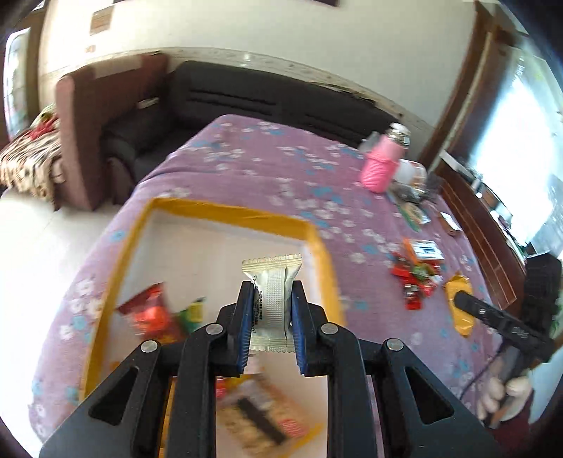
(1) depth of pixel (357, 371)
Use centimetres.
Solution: About 4.9 centimetres.
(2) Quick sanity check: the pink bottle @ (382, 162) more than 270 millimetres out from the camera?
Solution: Yes.
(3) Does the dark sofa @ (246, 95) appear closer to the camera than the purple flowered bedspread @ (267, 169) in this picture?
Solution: No.
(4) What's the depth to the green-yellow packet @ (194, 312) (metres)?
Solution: About 0.176 metres.
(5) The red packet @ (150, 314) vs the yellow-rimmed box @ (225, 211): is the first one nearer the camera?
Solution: Yes.
